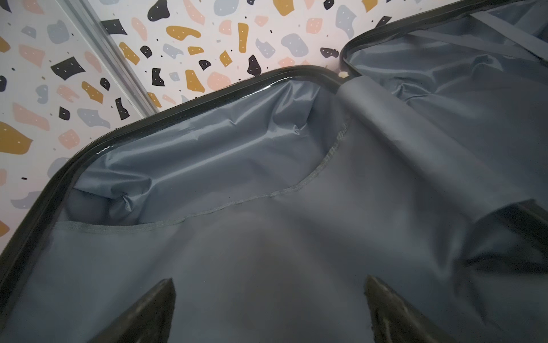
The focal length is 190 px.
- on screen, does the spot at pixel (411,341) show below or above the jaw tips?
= below
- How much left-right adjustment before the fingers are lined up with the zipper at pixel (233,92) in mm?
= 60 to the left
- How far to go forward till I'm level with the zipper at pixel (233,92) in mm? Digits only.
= 267
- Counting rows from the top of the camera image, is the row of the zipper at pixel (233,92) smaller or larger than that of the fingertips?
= smaller
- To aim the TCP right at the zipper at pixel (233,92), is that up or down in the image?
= up
